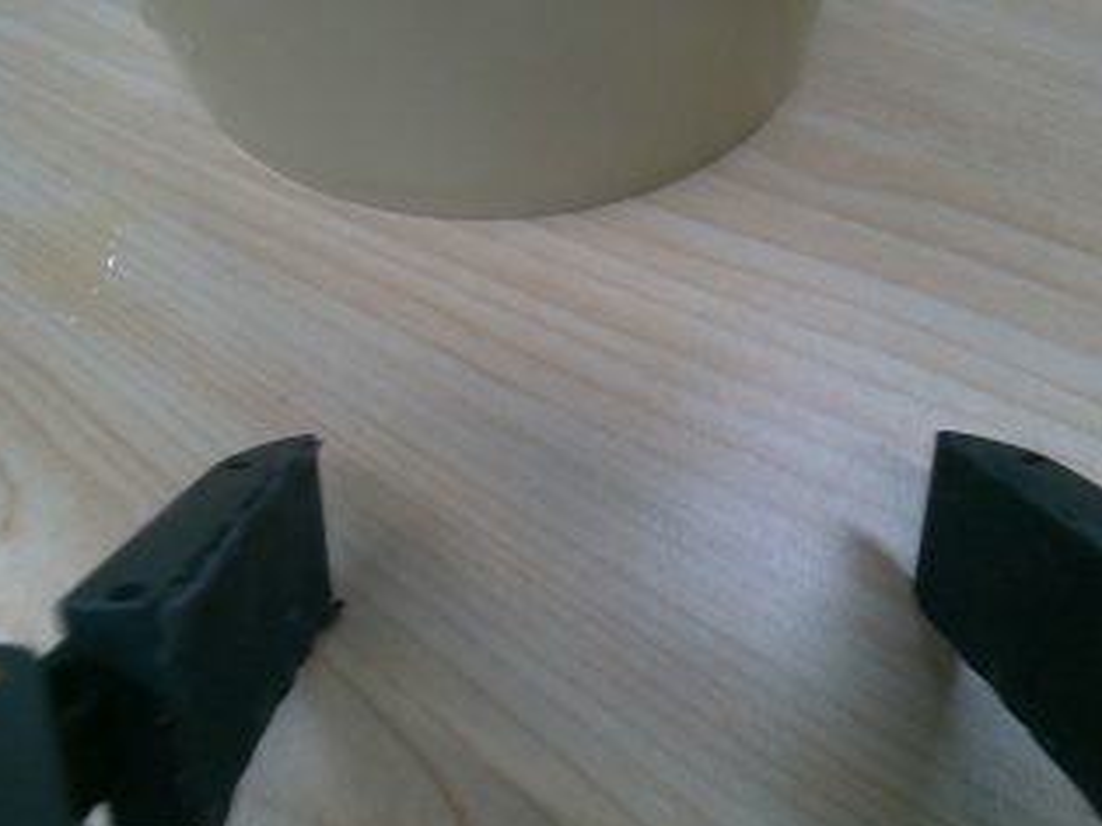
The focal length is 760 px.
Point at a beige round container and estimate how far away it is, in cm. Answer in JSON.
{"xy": [432, 106], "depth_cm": 11.4}
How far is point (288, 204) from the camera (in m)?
0.136
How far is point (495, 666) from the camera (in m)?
0.098
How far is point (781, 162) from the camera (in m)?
0.142
